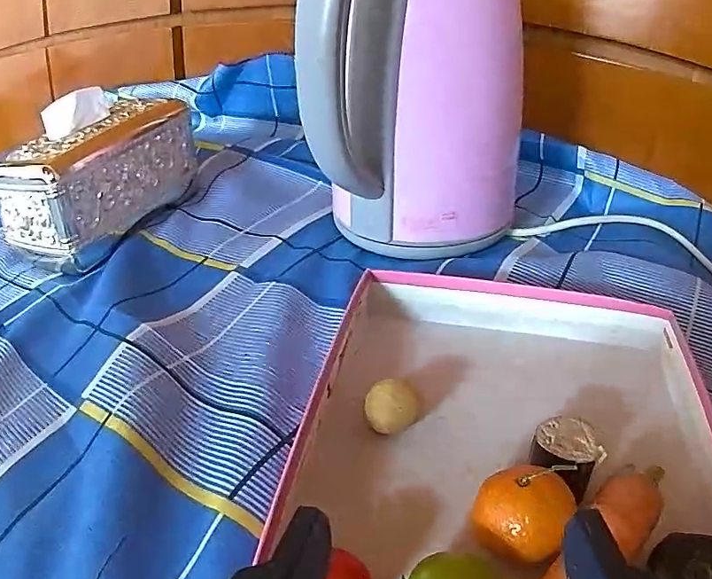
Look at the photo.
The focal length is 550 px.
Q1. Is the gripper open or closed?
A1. Open

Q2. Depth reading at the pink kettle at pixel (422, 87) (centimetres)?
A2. It's about 32.5 centimetres away.

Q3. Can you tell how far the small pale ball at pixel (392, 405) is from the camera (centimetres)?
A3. Estimated at 24.2 centimetres.

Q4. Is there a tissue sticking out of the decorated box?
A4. Yes, a white tissue is poking out of the top of the box.

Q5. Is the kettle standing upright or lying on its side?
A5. Standing upright

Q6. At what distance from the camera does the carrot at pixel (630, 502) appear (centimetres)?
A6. Its depth is about 18.0 centimetres.

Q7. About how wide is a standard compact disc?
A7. A standard compact disc is 12 centimetres across.

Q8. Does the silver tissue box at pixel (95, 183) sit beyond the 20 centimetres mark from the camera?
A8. Yes

